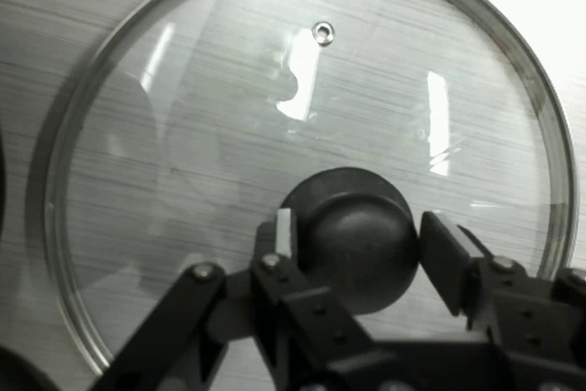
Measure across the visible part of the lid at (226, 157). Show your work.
Physical size ~ 24.3 cm
Edge pixels: (46, 195), (552, 89)
Apparent size = sqrt((552 - 46)**2 + (195 - 89)**2) = 517 px
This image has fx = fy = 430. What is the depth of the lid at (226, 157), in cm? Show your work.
Distance = focal length * physical size / apparent size = 430 * 24.3 / 517 = 20.2 cm
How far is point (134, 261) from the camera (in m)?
0.203
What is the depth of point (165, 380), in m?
0.083
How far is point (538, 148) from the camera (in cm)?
21.6
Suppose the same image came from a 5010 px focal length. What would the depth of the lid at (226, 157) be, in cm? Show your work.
Distance = focal length * physical size / apparent size = 5010 * 24.3 / 517 = 235.5 cm
